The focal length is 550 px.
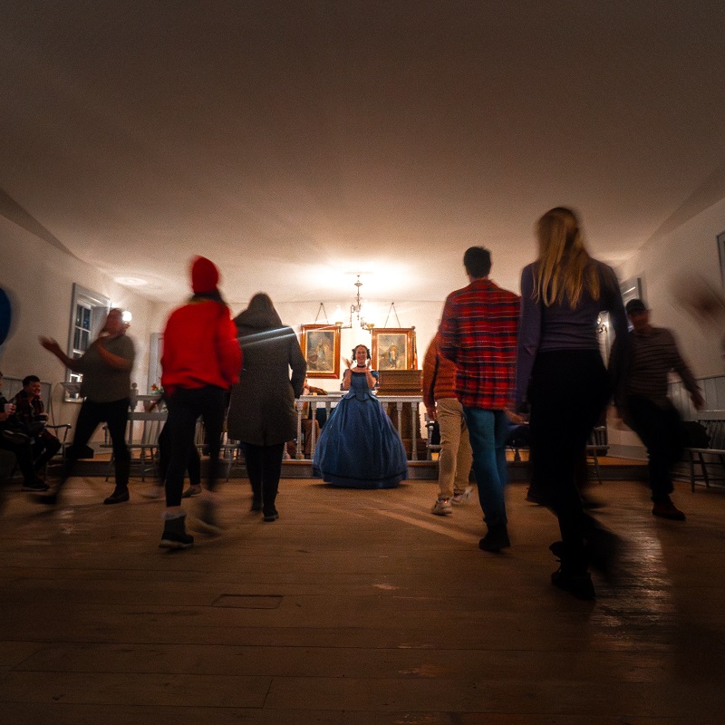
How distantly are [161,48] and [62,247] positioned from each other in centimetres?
505

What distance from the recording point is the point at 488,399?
2371 mm

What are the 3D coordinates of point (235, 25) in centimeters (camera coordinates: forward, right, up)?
(350, -82, 216)

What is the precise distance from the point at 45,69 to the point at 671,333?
15.3 ft

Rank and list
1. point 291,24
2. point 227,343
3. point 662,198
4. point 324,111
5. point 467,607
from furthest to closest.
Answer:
point 662,198
point 324,111
point 291,24
point 227,343
point 467,607

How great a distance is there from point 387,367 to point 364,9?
7.95m

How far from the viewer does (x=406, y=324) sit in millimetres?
11508

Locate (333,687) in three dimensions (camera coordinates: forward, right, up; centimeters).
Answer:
(108, -6, -64)

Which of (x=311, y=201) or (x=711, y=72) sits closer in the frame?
(x=711, y=72)

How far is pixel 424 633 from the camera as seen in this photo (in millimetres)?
1373

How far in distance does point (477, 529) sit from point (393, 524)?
0.46 metres

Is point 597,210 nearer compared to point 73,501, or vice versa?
point 73,501

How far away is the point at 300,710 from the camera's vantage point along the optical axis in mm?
992

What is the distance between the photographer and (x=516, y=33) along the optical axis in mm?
3561

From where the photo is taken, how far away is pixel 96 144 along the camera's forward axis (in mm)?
4930

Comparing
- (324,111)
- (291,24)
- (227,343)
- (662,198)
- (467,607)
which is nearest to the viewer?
(467,607)

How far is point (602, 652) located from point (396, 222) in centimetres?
608

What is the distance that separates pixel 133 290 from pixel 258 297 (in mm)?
8067

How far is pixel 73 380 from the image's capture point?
829 cm

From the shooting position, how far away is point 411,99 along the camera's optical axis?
14.0 ft

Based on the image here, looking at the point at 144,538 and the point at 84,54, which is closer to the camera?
the point at 144,538

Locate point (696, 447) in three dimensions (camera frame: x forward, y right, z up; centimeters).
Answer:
(514, 315, -80)

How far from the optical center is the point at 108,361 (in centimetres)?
349
